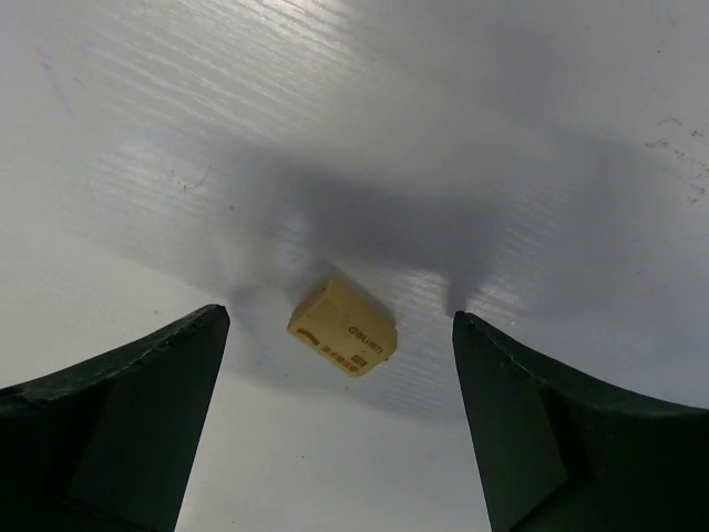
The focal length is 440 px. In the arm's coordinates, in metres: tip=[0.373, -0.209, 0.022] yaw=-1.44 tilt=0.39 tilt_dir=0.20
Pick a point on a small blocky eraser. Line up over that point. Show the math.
Small blocky eraser: pixel (336, 321)
Where the gripper would land: (336, 318)
Offset right in the picture ≈ -0.001 m
Offset up in the picture ≈ 0.002 m
Picture right, in the arm's axes = (cos(yaw), sin(yaw)) = (cos(-1.44), sin(-1.44)) = (0.130, -0.991)
Picture up, in the arm's axes = (-sin(yaw), cos(yaw)) = (0.991, 0.130)
Move = offset right × picture right + offset up × picture up = -0.001 × (0.130, -0.991) + 0.002 × (0.991, 0.130) = (0.002, 0.001) m
Goal = tip + move = (0.373, -0.209) + (0.002, 0.001) = (0.375, -0.208) m
Length of the move = √(0.002² + 0.001²) = 0.002 m
Lined up already (within 0.02 m)? 0.002 < 0.02, so yes
